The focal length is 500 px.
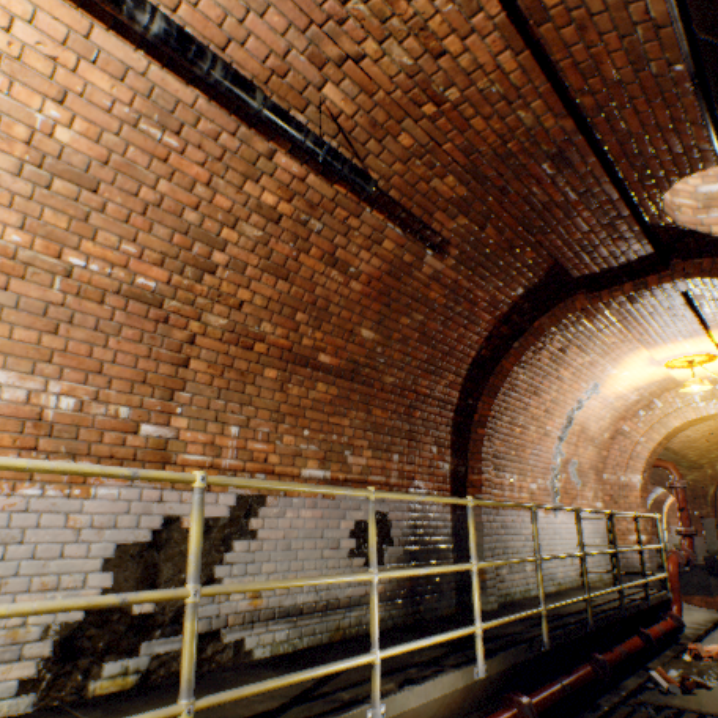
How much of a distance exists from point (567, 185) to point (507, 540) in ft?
16.7

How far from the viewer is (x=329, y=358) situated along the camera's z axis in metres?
4.91

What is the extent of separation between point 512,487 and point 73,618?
6.39 metres

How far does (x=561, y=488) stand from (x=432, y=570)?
665 cm

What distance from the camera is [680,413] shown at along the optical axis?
10.6 m

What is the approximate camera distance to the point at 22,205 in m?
3.00

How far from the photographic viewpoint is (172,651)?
3.30 meters

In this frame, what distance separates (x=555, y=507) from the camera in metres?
5.32

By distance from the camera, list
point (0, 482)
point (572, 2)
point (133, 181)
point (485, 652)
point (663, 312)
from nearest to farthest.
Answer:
point (0, 482), point (572, 2), point (133, 181), point (485, 652), point (663, 312)

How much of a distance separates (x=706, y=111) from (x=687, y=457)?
2082 cm

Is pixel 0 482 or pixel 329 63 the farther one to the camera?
pixel 329 63

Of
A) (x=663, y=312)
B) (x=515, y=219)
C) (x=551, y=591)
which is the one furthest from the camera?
(x=551, y=591)

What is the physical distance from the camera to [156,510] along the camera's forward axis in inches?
136

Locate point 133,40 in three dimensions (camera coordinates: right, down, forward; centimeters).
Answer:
(-125, -173, 293)

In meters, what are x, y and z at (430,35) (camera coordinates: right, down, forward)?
(0.41, -1.84, 3.13)

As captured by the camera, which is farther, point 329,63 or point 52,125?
point 329,63

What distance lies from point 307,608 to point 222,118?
12.8ft

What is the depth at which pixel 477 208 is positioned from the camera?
4.78 metres

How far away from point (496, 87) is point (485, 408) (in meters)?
4.24

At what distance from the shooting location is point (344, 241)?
4.47 metres

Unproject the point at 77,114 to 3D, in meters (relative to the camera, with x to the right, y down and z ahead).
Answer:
(-1.62, -1.39, 3.00)

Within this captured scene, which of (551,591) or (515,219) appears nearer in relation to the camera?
(515,219)

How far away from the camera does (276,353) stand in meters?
4.46
